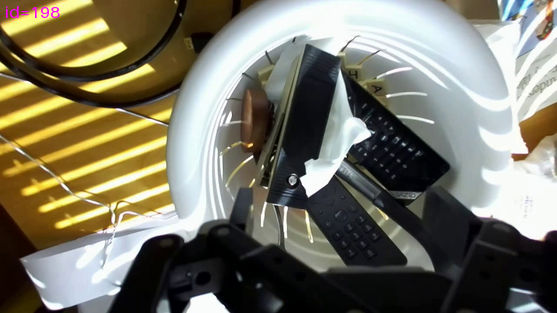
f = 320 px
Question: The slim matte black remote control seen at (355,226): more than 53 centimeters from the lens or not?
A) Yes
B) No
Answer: B)

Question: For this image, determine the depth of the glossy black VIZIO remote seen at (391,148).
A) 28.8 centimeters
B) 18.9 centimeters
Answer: A)

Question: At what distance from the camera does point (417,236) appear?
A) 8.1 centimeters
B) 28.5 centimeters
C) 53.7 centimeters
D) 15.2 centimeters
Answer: B)

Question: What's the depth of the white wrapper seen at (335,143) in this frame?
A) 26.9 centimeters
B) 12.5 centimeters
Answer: A)

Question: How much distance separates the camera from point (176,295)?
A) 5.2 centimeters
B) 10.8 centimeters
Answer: B)

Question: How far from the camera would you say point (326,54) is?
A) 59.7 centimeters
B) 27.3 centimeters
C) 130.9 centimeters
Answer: B)

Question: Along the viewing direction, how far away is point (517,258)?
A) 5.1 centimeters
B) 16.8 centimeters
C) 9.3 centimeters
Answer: C)

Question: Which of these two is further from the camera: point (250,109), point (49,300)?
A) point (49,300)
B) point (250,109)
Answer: A)

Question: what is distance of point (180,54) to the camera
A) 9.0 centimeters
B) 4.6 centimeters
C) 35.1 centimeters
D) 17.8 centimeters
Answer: C)

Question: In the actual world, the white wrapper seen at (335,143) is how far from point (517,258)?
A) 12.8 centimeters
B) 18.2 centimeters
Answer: B)

